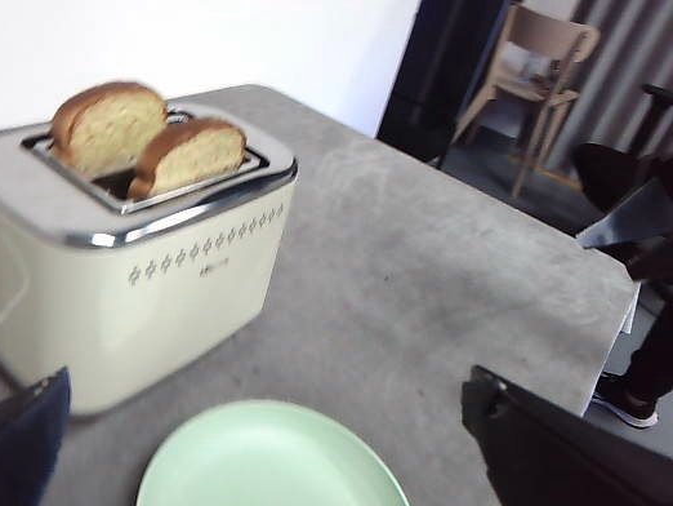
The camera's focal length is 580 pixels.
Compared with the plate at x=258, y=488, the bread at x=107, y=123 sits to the left in the photo.
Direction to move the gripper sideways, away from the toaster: right.
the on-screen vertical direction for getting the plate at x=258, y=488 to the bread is up
